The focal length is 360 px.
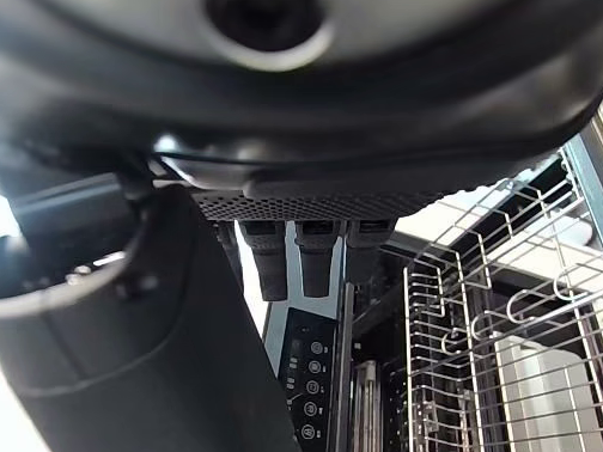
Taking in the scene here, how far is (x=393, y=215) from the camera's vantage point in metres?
0.10

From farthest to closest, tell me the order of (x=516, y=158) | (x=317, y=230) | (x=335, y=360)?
(x=335, y=360), (x=317, y=230), (x=516, y=158)

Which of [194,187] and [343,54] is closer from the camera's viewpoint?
[343,54]

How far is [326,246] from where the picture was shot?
0.508ft

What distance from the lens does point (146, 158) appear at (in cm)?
5.5

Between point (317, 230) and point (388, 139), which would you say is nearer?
point (388, 139)

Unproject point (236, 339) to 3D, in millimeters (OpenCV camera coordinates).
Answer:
(-12, 20, 64)

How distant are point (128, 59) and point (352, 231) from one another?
0.337 feet

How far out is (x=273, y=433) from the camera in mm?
73

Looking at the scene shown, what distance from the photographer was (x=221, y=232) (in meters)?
0.12

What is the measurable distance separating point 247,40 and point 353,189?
0.03 m

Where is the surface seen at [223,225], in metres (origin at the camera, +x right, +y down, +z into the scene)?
(-0.027, 0.000, 0.127)

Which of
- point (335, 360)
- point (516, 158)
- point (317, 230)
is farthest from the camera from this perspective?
point (335, 360)

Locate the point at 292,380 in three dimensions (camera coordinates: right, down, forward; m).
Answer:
(-0.010, 0.173, 0.391)

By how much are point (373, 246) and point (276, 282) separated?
0.167ft

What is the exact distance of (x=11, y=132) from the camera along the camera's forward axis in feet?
0.16

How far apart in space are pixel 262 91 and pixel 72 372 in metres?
0.04

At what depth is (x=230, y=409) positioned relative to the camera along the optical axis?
2.42 inches

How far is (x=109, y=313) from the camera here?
0.05 meters

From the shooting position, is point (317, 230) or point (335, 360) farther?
point (335, 360)

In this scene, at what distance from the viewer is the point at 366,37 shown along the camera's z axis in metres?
0.05
